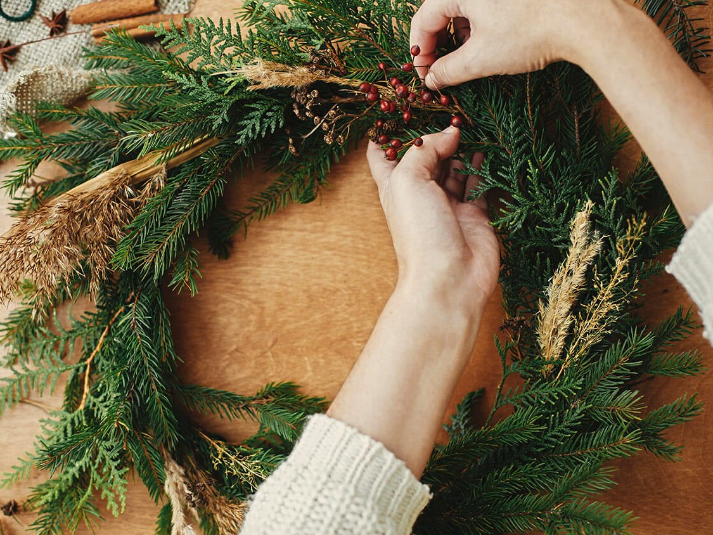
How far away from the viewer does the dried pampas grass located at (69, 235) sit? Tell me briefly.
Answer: Estimated at 406 mm.
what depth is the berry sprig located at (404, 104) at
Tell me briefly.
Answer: Maybe 400 mm.
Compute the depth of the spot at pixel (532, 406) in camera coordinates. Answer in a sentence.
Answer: I'd estimate 391 mm.
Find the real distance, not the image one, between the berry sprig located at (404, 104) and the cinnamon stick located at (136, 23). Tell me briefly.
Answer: Approximately 211 mm.
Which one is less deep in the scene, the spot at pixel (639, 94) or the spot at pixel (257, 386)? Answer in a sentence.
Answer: The spot at pixel (639, 94) is closer to the camera.
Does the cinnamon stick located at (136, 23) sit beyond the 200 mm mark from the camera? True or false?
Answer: True.
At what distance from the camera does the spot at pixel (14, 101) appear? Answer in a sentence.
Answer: I'd say 454 mm.
